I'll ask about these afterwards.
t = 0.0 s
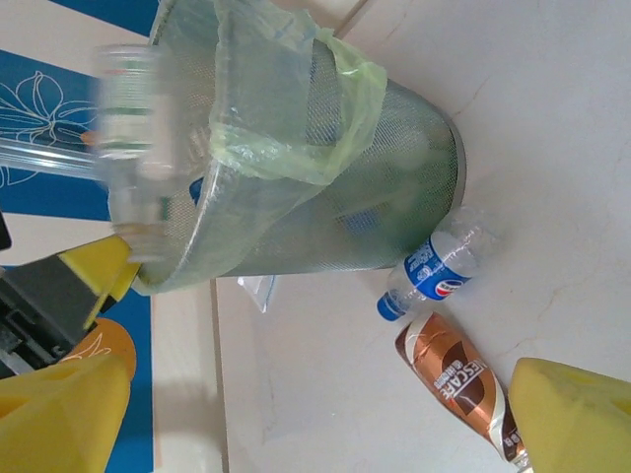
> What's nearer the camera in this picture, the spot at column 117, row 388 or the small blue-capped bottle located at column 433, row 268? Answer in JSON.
{"result": "spot at column 117, row 388"}
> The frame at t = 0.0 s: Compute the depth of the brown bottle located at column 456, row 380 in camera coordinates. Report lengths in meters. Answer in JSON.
{"result_m": 0.342}
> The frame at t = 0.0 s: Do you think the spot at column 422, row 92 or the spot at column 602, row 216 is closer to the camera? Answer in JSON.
{"result": "spot at column 602, row 216"}
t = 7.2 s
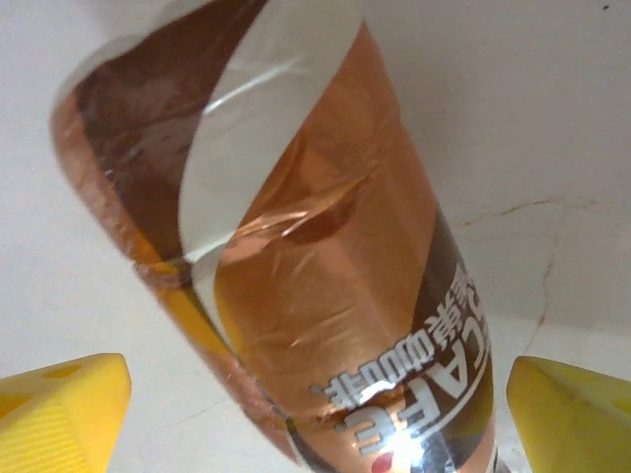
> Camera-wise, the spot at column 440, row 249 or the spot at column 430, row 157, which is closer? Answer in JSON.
{"result": "spot at column 440, row 249"}
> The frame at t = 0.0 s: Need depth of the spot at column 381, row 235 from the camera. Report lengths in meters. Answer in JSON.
{"result_m": 0.358}
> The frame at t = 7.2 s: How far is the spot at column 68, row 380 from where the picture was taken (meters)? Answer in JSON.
{"result_m": 0.075}
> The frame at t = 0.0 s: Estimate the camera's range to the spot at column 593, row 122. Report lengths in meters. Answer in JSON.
{"result_m": 0.319}
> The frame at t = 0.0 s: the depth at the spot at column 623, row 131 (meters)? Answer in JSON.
{"result_m": 0.302}
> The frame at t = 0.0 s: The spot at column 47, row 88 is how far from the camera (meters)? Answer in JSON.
{"result_m": 0.658}
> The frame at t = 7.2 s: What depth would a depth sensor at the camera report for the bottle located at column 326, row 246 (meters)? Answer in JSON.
{"result_m": 0.062}
